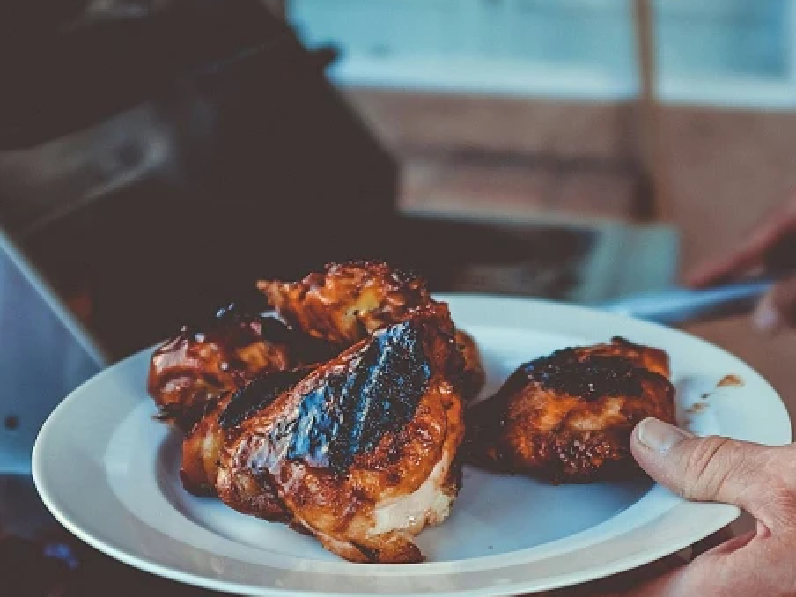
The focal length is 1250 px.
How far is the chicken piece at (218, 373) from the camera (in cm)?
46.7
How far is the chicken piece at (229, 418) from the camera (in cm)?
43.6
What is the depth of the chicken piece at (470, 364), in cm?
50.4
